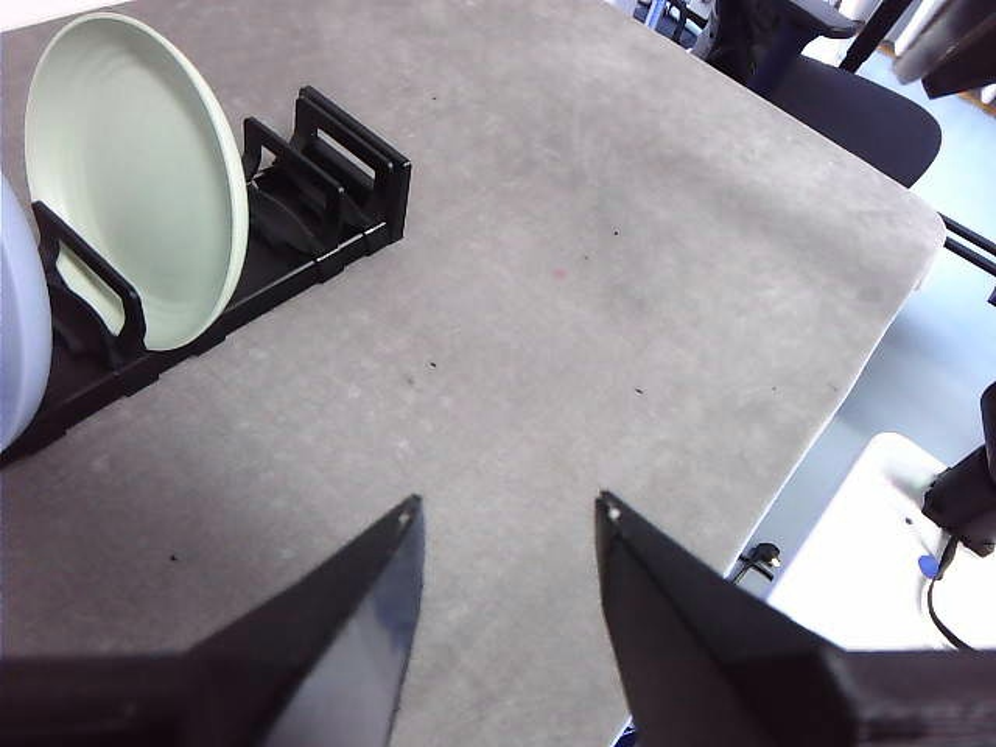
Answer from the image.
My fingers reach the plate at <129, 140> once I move 23.9 centimeters to the left, 5.3 centimeters up and 35.5 centimeters forward.
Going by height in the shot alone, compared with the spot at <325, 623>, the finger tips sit higher.
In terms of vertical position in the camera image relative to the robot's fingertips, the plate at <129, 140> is further up.
